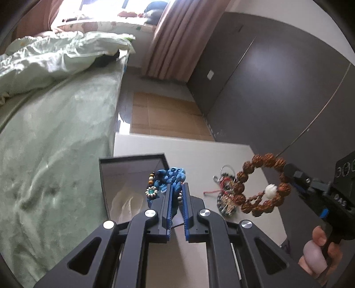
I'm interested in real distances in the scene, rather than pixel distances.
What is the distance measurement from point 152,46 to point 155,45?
0.121 feet

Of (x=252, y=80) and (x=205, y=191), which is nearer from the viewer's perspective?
(x=205, y=191)

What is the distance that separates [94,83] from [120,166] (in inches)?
14.93

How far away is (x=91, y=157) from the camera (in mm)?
229

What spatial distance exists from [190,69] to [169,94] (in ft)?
1.52

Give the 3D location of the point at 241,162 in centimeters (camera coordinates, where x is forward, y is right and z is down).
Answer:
(38.5, 19.5, 3.4)

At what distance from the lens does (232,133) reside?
97.7cm

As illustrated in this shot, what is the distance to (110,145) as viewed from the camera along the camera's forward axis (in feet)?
0.94

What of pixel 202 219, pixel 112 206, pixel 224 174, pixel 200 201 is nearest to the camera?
pixel 202 219

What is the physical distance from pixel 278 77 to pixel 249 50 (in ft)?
1.20

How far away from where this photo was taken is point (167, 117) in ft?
3.67

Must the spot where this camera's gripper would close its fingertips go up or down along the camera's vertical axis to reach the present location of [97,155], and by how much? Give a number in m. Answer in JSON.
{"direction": "up", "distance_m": 0.026}

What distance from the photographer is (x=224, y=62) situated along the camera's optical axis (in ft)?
3.31

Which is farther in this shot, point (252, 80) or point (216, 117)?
point (216, 117)

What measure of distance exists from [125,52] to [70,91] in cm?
54.8

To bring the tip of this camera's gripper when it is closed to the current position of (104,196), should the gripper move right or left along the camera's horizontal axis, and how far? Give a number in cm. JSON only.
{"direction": "left", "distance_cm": 9.3}

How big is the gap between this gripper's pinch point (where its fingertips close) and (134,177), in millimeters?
110

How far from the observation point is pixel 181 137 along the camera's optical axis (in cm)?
103.1

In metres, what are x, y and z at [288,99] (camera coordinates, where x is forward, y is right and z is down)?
(0.543, 0.633, -0.301)

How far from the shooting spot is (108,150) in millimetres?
271

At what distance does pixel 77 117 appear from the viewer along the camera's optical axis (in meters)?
0.26

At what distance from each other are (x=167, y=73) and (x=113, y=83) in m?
1.18

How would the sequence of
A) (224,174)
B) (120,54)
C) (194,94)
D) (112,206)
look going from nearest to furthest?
(112,206) < (224,174) < (120,54) < (194,94)

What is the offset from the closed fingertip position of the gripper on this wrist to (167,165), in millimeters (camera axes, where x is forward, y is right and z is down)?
(81, -16, -13)

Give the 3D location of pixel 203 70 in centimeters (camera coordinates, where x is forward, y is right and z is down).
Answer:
(131.0, 28.7, -91.3)

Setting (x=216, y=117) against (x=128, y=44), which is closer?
(x=128, y=44)

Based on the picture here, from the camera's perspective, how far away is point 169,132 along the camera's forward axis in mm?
1019
